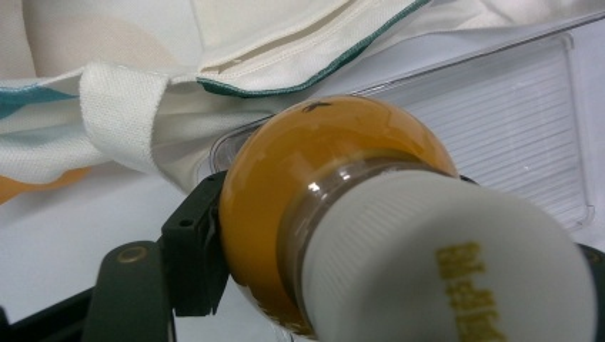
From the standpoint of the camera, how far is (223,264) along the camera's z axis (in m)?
0.10

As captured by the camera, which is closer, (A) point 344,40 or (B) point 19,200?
(A) point 344,40

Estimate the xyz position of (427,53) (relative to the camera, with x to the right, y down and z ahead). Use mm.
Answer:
(83, -78, 205)

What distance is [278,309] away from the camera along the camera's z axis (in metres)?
0.09

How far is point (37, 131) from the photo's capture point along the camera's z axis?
115mm

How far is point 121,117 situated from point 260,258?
0.06m

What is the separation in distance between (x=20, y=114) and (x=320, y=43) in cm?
13.1

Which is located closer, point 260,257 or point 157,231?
point 260,257

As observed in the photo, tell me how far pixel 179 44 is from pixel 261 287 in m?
0.15

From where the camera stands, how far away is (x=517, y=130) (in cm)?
22.4

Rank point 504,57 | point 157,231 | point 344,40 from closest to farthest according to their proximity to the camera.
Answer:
point 344,40
point 157,231
point 504,57

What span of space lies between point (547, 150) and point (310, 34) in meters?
0.21

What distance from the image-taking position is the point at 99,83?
9.4 cm

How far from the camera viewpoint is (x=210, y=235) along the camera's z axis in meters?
0.09

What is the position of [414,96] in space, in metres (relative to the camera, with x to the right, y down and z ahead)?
(0.075, -0.050, 0.207)

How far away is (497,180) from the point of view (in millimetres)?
228

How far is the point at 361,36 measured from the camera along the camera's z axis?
115 millimetres

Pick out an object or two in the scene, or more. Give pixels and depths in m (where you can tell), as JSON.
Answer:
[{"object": "white ribbed cap", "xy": [443, 262], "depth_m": 0.048}, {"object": "bottle", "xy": [321, 207]}]
